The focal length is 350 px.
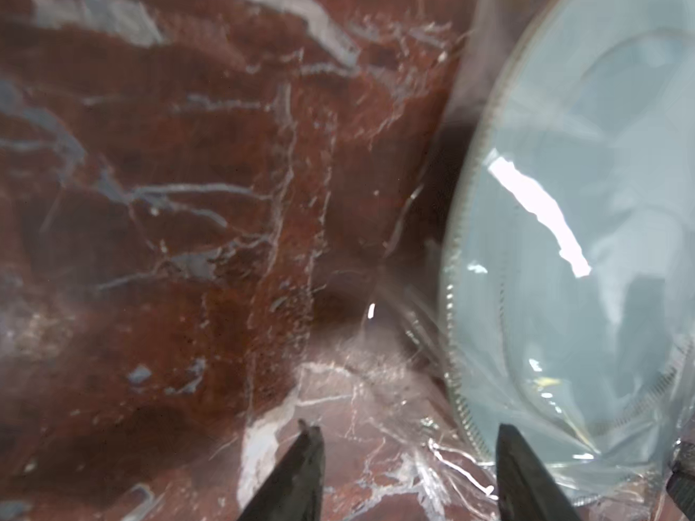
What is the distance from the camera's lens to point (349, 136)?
0.102m

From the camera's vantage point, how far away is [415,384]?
0.131m

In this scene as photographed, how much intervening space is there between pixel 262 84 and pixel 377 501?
0.138 m

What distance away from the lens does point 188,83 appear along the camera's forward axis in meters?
0.089

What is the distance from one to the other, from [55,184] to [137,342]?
3.8cm

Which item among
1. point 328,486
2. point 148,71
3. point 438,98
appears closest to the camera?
point 148,71

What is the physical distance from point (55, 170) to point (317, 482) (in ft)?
0.292

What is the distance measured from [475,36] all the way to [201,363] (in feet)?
0.401

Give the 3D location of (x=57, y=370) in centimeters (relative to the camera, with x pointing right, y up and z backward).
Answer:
(-6.5, -2.3, -9.6)

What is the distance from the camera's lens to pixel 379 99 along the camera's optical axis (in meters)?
0.102

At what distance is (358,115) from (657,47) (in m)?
0.122

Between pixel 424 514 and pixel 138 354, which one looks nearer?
pixel 138 354

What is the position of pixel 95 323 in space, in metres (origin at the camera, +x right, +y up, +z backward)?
(-0.058, -0.013, -0.096)

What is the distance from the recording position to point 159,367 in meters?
0.103

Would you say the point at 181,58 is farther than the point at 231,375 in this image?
No

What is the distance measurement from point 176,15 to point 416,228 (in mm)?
79

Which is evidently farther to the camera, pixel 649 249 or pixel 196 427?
pixel 649 249

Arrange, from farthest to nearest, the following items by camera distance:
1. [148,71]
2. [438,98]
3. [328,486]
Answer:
[328,486], [438,98], [148,71]

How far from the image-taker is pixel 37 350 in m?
0.094

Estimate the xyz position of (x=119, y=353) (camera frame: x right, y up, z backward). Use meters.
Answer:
(-0.054, -0.021, -0.099)

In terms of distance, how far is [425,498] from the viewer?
147mm

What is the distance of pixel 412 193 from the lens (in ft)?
0.369

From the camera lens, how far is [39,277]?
0.298 feet
